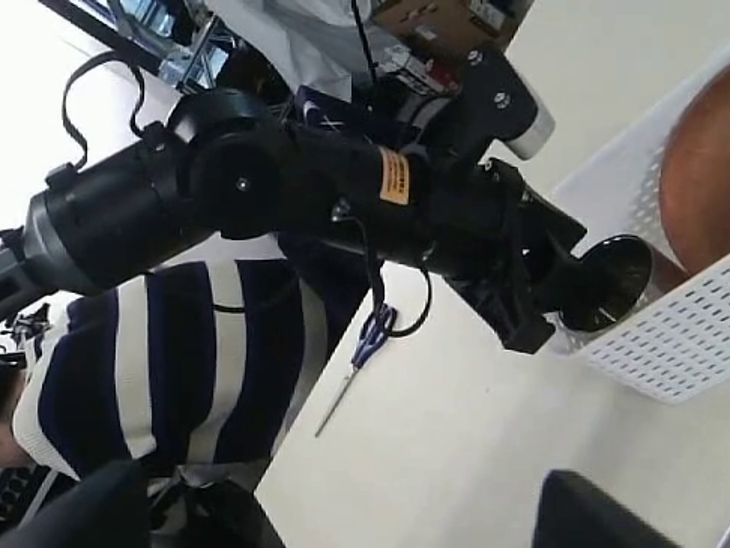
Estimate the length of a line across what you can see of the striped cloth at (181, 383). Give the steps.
True span ≈ 36.6 cm
Endpoints: (176, 267), (185, 465)
Apparent span = √((185 − 176)² + (465 − 267)²) = 198 px
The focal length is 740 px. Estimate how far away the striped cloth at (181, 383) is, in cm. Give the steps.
Depth = focal length × true span / apparent span = 740 × 36.6 / 198 = 136.8 cm
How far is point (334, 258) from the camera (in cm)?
112.0
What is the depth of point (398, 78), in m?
3.328
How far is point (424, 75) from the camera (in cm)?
323.7
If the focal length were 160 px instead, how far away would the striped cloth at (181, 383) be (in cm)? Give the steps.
Depth = focal length × true span / apparent span = 160 × 36.6 / 198 = 29.6 cm
